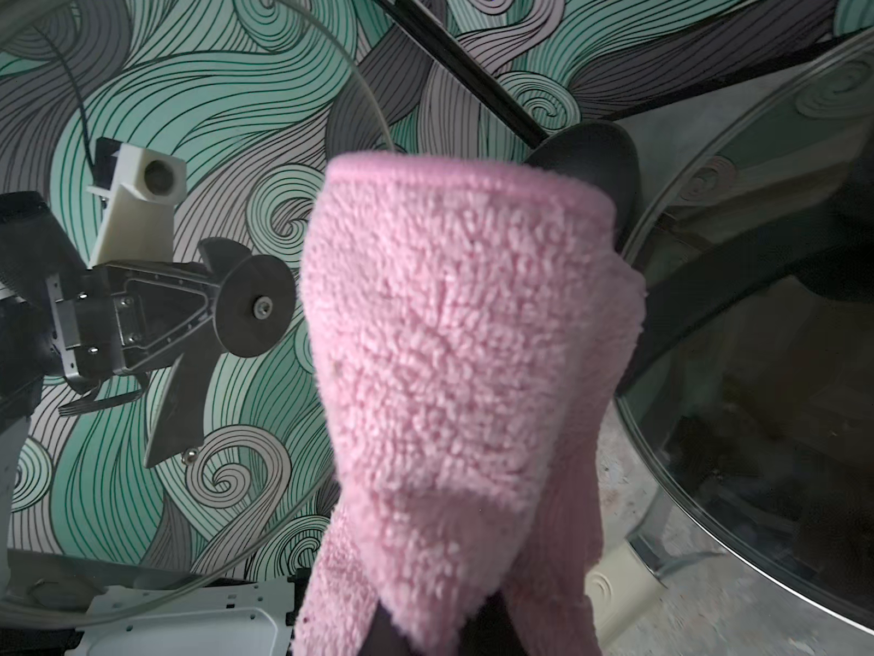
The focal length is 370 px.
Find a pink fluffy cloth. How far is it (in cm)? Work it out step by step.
Position in the image: (474, 297)
Endpoints: (466, 620), (474, 161)
Size in pixels = √((474 - 466)² + (620 - 161)²) = 459 px
Physical size ≈ 7.1 cm
Depth = focal length × physical size / size in pixels = 370 × 7.1 / 459 = 5.7 cm
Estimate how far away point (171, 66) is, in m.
0.536
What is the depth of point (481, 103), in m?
0.707
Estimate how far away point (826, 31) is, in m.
0.357
